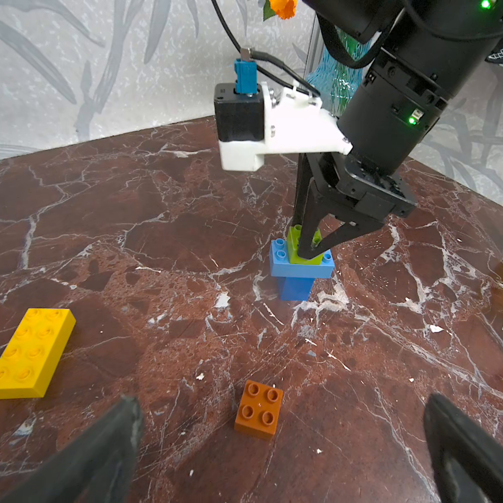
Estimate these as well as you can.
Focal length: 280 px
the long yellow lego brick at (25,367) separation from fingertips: 230 millimetres
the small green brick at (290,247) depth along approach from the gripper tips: 191 millimetres
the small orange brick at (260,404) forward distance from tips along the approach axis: 87 millimetres
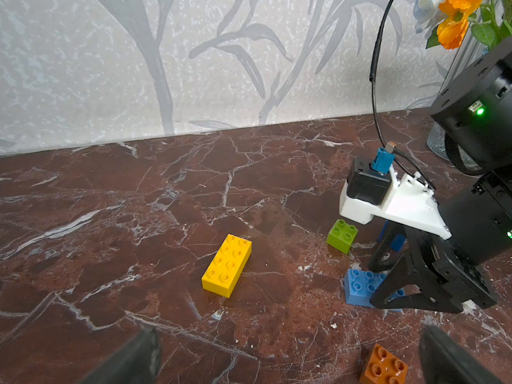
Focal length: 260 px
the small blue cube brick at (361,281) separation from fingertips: 225 millimetres
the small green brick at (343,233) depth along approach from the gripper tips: 226 millimetres
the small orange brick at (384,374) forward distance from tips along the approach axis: 77 millimetres
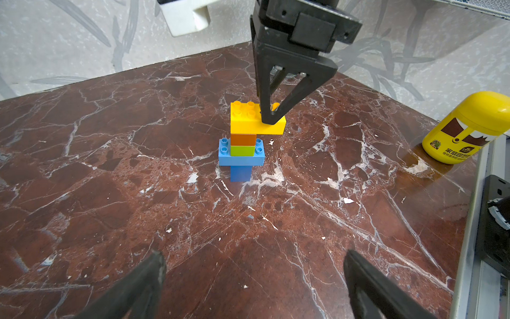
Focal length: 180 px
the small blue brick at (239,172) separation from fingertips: 182 millimetres
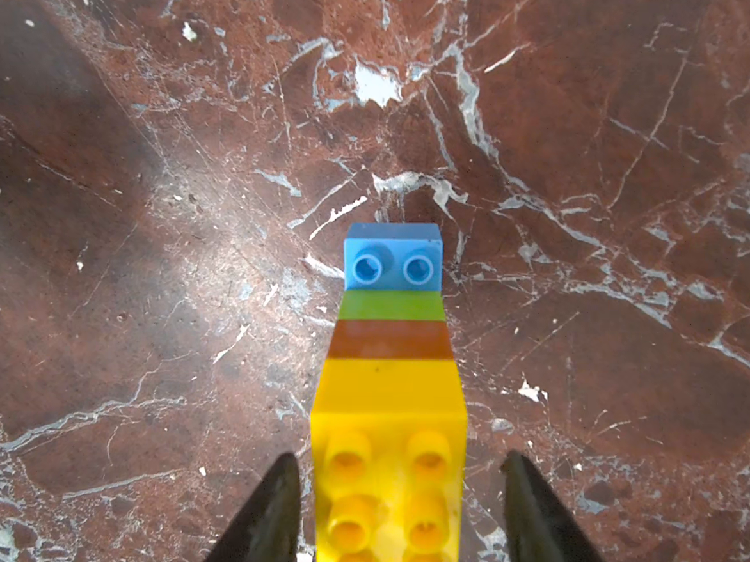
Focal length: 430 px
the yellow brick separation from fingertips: 16 millimetres
